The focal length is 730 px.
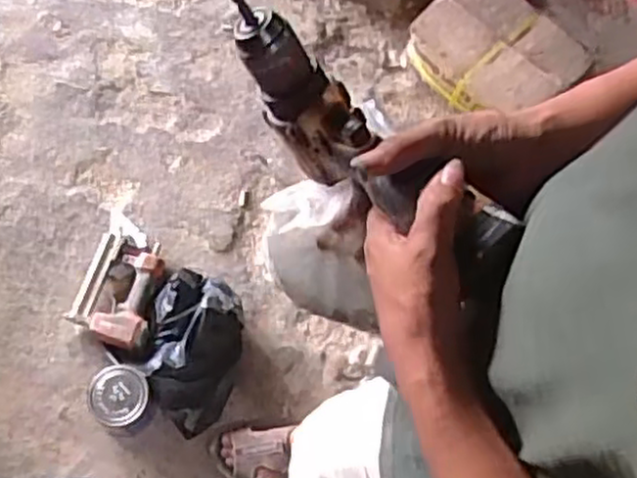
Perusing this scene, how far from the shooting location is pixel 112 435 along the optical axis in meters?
1.435

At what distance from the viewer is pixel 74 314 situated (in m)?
1.483

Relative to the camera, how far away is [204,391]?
1429 mm

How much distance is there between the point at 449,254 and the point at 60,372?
48.18 inches

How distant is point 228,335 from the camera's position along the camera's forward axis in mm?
1445

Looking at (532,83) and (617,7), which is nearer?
(532,83)

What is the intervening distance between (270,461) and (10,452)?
506 millimetres

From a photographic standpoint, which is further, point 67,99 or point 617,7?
point 617,7

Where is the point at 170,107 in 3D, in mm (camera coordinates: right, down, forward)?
(-355, -316, 1723)

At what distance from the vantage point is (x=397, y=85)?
5.866 ft

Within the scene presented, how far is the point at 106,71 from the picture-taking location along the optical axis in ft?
5.721

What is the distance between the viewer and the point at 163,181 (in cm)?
165.4

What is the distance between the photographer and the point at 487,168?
47.1 cm

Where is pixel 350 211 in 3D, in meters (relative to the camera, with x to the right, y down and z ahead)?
(0.023, -0.020, 0.518)

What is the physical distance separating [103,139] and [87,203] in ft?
0.553

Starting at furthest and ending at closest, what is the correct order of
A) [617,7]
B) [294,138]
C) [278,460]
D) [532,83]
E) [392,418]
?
[617,7] → [532,83] → [278,460] → [392,418] → [294,138]

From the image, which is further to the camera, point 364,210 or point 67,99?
point 67,99

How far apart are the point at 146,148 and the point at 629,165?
1454mm

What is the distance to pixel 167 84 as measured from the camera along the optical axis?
173.4 centimetres

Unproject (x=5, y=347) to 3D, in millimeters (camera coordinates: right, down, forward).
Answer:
(-648, 224, 1481)

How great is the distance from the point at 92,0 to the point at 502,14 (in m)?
1.013

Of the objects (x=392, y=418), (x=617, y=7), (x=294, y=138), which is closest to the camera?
(x=294, y=138)

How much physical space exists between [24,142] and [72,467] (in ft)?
2.445
